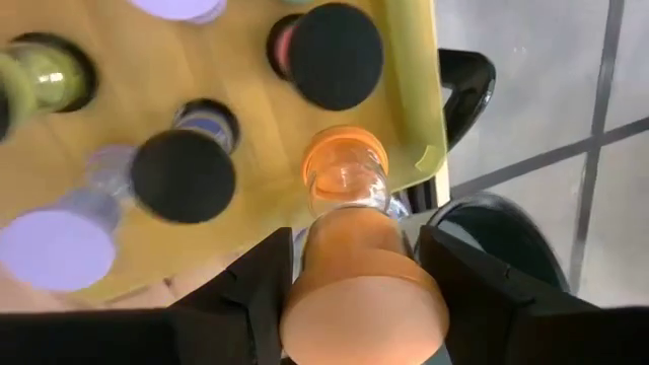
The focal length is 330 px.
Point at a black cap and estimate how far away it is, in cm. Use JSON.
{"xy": [181, 167], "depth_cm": 14.7}
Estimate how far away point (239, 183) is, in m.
0.261
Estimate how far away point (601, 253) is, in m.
1.943
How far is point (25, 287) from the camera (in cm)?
25.2
